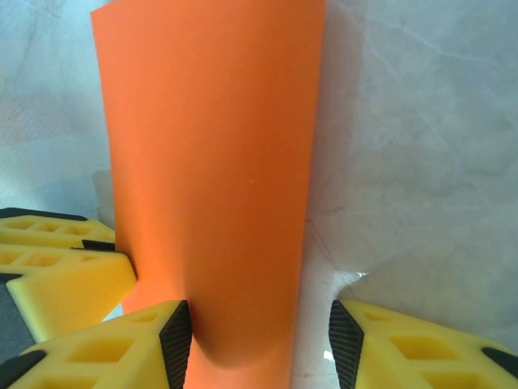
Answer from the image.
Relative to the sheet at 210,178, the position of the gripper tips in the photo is lower.
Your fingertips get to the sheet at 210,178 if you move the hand 14 millimeters left, 37 millimeters up and 15 millimeters forward.
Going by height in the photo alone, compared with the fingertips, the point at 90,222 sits higher.
